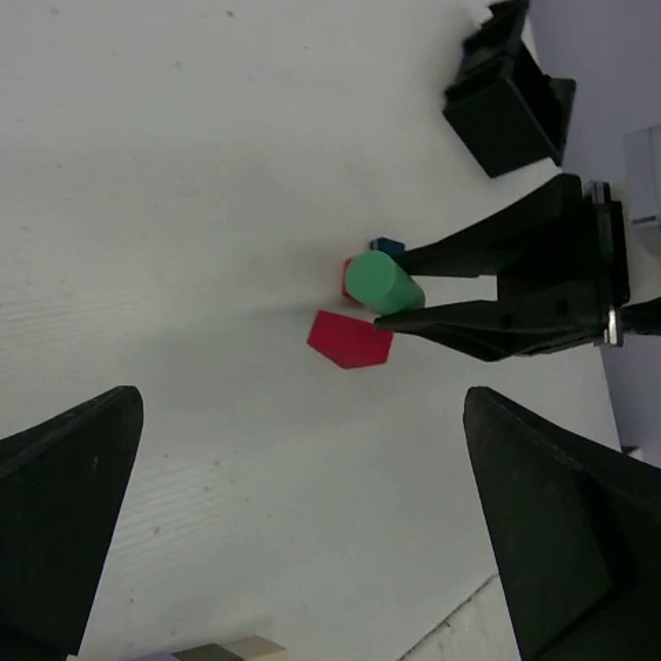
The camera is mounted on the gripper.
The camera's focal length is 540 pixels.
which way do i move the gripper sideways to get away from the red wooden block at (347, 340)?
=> left
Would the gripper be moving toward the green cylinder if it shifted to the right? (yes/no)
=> yes
